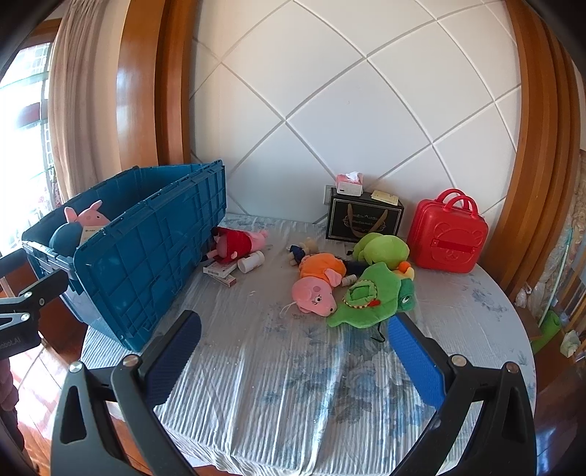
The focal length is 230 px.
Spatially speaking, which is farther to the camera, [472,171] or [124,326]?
[472,171]

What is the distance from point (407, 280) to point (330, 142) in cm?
59.2

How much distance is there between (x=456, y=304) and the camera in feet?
1.919

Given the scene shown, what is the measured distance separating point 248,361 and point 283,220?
0.683m

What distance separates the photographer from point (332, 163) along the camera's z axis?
0.863 meters

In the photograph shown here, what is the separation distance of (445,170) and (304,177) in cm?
62.8

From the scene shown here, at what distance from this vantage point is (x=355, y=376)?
405mm

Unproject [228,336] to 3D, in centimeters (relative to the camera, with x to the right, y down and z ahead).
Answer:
(-15.0, 21.0, 47.6)

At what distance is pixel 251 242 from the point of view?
71.1cm

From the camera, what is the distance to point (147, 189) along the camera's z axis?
73.0 cm

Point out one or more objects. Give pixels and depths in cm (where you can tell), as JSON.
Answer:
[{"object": "green turtle plush", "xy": [370, 297], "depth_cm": 53.4}, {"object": "tissue box", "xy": [350, 185], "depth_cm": 79.1}, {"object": "black gift box", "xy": [364, 220], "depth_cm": 83.1}, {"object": "round table", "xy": [494, 330]}, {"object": "white bottle", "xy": [251, 262], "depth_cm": 67.4}, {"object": "green frog plush", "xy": [381, 249], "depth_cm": 63.8}]

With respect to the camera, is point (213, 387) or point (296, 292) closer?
point (213, 387)

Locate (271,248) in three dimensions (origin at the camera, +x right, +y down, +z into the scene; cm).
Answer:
(-7.7, 0.8, 80.6)

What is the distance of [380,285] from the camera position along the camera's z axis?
1.784 ft

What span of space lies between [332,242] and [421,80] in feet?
2.540

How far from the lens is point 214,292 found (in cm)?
59.6

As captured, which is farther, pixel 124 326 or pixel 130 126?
pixel 130 126

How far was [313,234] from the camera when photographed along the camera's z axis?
911 mm
